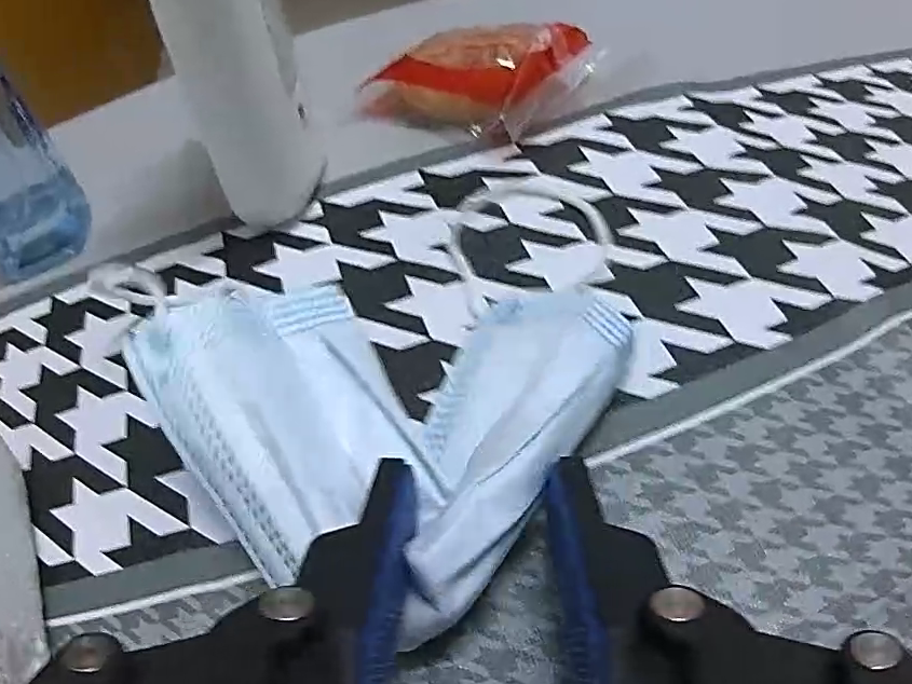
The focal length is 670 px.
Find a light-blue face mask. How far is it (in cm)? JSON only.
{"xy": [272, 395], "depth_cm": 13.4}
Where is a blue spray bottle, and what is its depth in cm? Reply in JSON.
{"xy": [27, 205], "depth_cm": 20.8}
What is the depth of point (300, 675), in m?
0.069
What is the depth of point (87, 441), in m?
0.164
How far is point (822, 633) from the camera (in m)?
0.111
